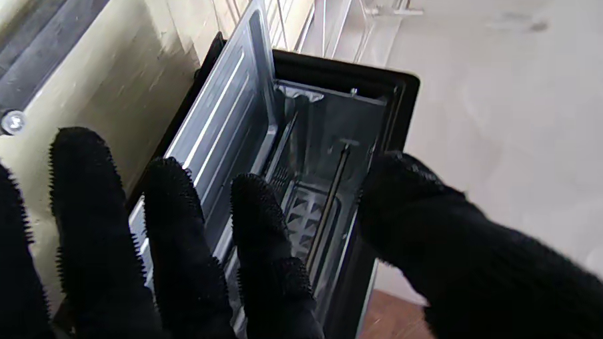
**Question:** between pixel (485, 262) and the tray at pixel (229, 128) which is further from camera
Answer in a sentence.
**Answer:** Of pixel (485, 262) and the tray at pixel (229, 128), the camera is farther from the tray at pixel (229, 128).

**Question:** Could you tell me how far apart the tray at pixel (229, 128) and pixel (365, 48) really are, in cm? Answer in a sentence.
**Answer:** The distance separating the tray at pixel (229, 128) and pixel (365, 48) is roughly 52.9 cm.

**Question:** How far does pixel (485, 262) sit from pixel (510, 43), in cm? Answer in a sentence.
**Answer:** Taking depth into account, pixel (510, 43) and pixel (485, 262) are 73.8 cm apart.

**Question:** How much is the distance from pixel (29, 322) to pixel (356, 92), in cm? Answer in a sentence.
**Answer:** The distance of pixel (29, 322) from pixel (356, 92) is about 27.3 cm.

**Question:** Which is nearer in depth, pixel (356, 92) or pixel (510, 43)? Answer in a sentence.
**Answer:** In this photo, of pixel (356, 92) and pixel (510, 43), the one closer to the camera is pixel (356, 92).

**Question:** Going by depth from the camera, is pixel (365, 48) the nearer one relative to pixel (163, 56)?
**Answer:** no

